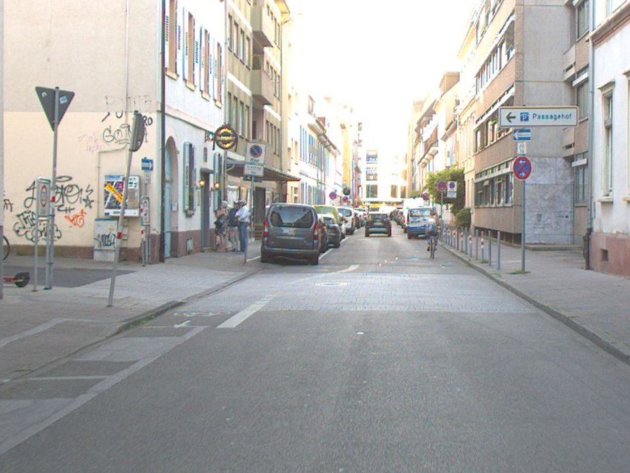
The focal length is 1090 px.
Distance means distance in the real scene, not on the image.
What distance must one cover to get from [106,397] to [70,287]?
12082 mm

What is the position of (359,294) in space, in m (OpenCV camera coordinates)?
(0.84, 1.04, 20.51)

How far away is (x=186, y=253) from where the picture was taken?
33.9 metres

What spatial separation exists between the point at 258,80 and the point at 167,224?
19.1m

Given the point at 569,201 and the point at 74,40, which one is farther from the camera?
the point at 569,201

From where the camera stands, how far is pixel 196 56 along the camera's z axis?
116ft

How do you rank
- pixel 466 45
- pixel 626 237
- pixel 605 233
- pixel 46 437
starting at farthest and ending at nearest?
1. pixel 466 45
2. pixel 605 233
3. pixel 626 237
4. pixel 46 437

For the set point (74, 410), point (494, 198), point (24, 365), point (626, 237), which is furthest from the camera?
point (494, 198)

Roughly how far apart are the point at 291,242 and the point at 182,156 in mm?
4068

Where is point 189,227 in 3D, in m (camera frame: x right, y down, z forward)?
(-3.84, -0.26, 34.42)

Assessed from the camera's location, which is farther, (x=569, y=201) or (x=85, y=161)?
(x=569, y=201)

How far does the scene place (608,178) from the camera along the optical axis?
26.6 m

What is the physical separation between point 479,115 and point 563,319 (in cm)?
4737

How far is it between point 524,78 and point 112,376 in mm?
37057

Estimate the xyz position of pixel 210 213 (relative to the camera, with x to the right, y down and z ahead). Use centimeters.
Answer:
(-356, -75, 3825)

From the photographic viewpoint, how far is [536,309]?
59.0 ft

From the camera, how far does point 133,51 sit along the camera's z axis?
98.0ft

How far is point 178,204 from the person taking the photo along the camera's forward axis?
33.0m

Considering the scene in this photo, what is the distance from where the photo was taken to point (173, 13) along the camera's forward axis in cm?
3218

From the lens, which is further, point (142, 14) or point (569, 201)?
point (569, 201)

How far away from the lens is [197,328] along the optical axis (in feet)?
49.5

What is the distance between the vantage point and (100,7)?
29.9m

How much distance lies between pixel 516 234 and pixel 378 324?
34026 mm
